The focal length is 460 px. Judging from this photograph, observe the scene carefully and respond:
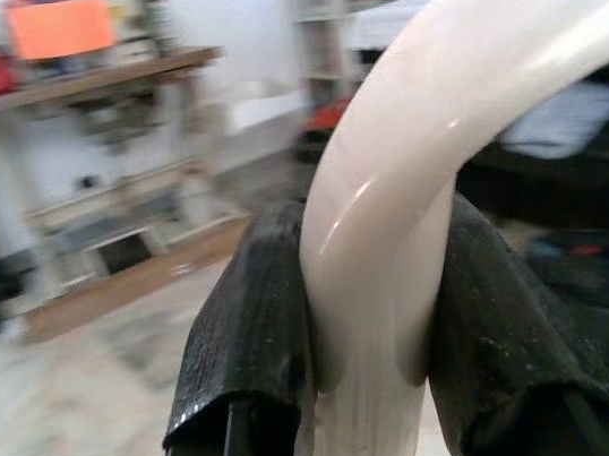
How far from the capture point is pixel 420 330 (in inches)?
2.71

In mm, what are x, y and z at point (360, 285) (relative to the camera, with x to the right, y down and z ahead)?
(8, 8, 62)

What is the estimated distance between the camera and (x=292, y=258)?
0.226 feet

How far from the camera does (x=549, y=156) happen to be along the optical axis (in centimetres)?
101.3

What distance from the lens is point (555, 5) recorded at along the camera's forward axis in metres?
0.077

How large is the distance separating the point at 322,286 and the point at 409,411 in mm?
37

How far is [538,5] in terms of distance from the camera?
0.079 meters

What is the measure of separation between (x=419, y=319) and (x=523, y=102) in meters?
0.048

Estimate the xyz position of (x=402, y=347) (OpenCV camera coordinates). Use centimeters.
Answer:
(1.5, 1.8, 7.0)

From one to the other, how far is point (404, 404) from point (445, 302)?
0.026m

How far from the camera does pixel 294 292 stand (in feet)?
0.214

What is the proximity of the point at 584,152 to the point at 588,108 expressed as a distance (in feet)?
0.347

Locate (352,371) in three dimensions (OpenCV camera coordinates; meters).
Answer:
(0.008, 0.022, 0.072)

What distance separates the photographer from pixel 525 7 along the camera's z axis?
0.081m

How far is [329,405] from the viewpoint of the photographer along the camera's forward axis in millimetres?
79

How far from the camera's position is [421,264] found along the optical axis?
6.2 centimetres
